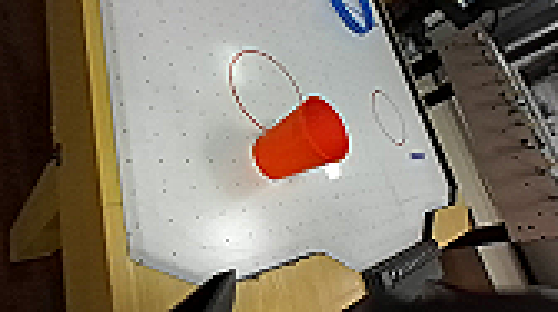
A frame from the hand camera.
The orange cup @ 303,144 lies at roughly 27.9 cm from the camera.
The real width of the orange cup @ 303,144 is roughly 5.5 cm.
